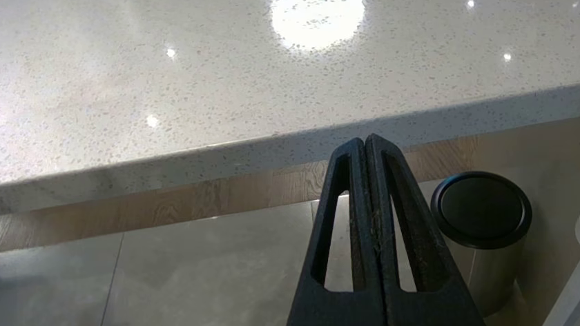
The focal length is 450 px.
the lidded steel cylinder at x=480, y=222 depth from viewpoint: 850 millimetres
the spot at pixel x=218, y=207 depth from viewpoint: 1386 millimetres
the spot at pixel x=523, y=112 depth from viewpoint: 353 millimetres
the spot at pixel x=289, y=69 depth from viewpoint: 419 millimetres
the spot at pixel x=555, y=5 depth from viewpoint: 412 millimetres
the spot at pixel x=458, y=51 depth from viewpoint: 389 millimetres
